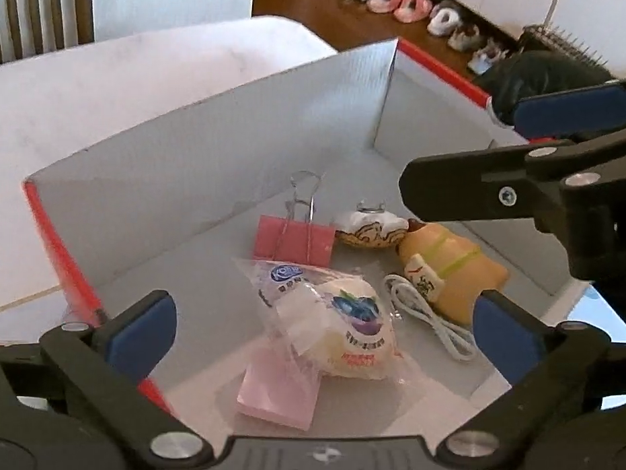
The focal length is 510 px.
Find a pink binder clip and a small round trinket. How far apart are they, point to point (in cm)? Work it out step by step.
Pink binder clip: pixel (293, 237), depth: about 33.0 cm
Small round trinket: pixel (370, 229), depth: about 31.6 cm
Gap across the image: about 5.0 cm
Depth gap = 33.0 - 31.6 = 1.4 cm
Distance = sqrt(gap across the image^2 + depth gap^2) = sqrt(5.0^2 + 1.4^2) = 5.2 cm
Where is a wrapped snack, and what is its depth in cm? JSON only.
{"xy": [331, 319], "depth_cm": 24.7}
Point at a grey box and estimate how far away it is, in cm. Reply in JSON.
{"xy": [224, 131], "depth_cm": 30.2}
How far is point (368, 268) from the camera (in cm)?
33.4
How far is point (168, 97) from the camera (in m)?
0.452
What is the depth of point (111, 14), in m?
1.116
